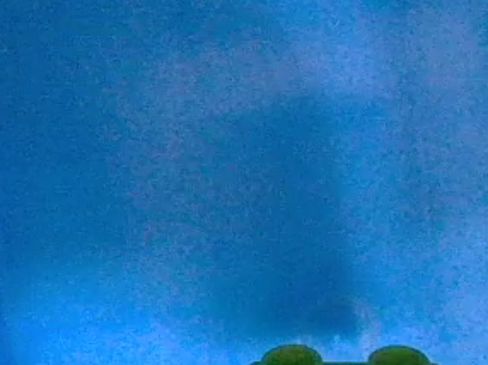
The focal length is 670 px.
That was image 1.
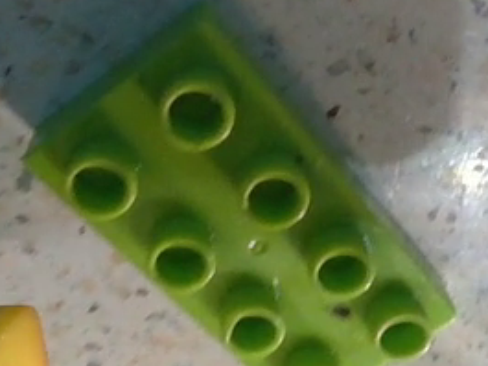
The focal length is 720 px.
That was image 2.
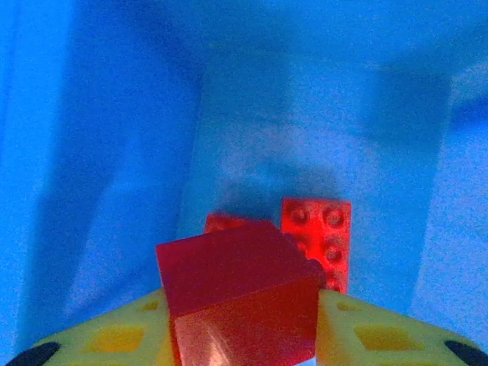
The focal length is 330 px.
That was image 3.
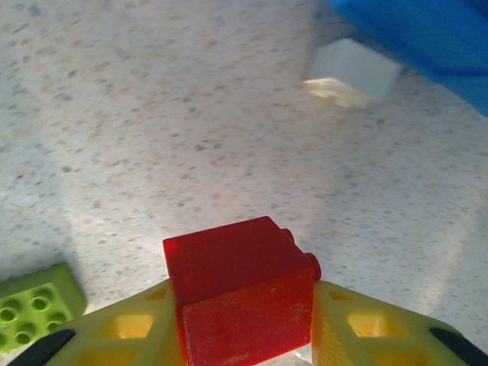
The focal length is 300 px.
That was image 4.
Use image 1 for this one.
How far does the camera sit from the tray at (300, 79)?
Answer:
I'd say 12.5 cm.
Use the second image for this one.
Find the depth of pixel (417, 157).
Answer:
It's 11.0 cm away.
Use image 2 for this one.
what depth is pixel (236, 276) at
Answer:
10.8 cm or so.
